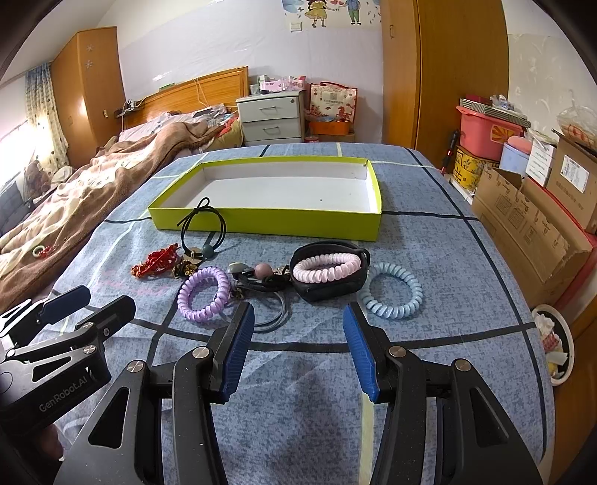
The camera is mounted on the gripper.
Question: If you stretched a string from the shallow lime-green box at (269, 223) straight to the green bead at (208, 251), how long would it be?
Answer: Estimated: 6.6 cm.

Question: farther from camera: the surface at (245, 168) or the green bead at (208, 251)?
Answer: The surface at (245, 168) lies farther out.

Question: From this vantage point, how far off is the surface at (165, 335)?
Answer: That's 15.1 cm.

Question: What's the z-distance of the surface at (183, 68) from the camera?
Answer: The depth is 136.9 cm.

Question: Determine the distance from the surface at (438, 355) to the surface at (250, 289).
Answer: They're about 15.0 cm apart.

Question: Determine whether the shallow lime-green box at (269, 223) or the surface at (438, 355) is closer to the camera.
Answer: The surface at (438, 355) is nearer.

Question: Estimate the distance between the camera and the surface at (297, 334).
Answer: 15.3 cm, roughly.

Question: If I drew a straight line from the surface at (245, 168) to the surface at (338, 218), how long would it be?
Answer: Just about 21.0 cm.

